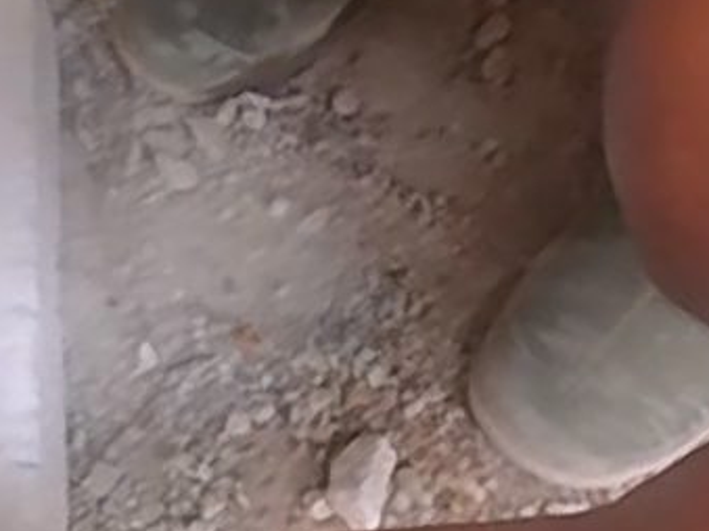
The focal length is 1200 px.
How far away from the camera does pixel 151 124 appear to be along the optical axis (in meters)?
0.629

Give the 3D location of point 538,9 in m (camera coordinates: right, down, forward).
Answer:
(0.098, -0.138, 0.644)

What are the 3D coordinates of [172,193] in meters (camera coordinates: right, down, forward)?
(-0.096, -0.038, 0.621)

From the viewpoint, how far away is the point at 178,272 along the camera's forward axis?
1.993 ft

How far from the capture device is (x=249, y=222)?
0.618 metres

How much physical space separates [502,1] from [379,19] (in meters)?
0.068

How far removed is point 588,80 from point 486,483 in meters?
0.212

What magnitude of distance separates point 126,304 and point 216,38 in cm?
14.3

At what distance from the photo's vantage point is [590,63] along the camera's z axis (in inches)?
24.58

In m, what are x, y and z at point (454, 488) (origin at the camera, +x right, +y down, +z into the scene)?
(0.044, 0.100, 0.566)

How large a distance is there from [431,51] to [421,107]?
0.110ft

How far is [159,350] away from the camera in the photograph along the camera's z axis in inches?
23.28

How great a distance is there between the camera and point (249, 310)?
1.959ft

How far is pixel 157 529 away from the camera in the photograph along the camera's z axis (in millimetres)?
564

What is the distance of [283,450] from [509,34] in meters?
0.250

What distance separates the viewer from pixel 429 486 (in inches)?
22.36

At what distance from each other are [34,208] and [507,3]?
27.7cm

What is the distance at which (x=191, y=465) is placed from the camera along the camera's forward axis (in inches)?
22.43
